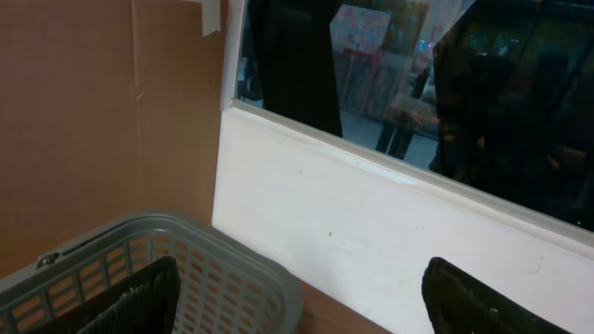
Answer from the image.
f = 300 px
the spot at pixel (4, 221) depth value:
41.5 cm
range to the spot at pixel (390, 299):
66.9 cm
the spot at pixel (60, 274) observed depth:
36.5 cm
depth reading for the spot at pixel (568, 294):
49.5 cm
